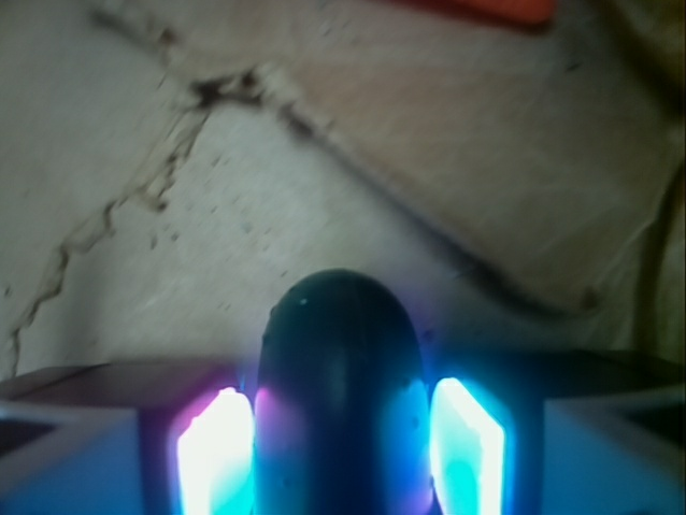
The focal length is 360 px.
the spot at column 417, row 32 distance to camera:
3 in
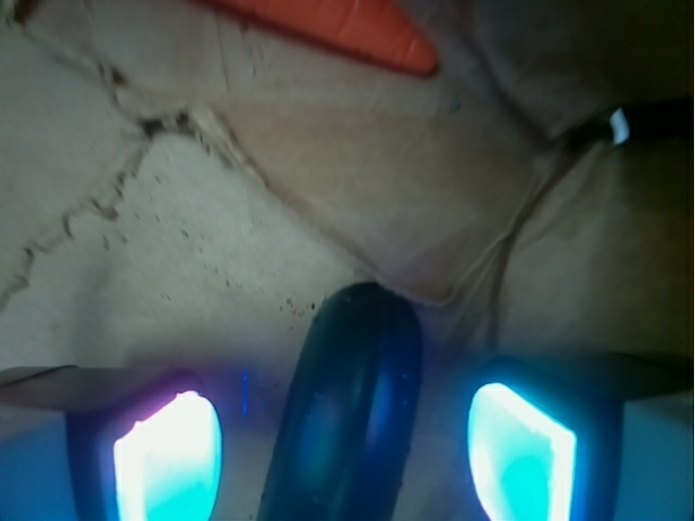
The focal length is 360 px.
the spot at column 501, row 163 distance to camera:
3 in
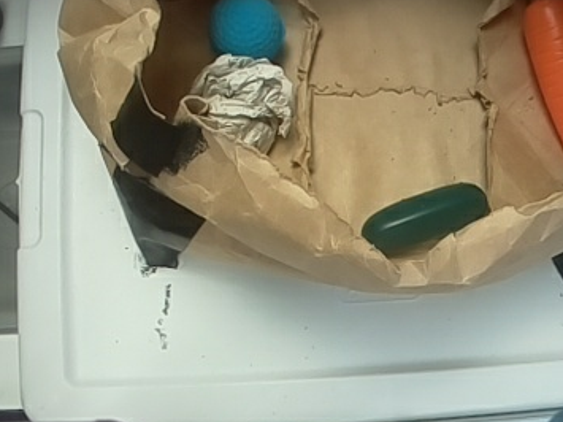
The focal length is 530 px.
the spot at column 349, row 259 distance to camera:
7 in
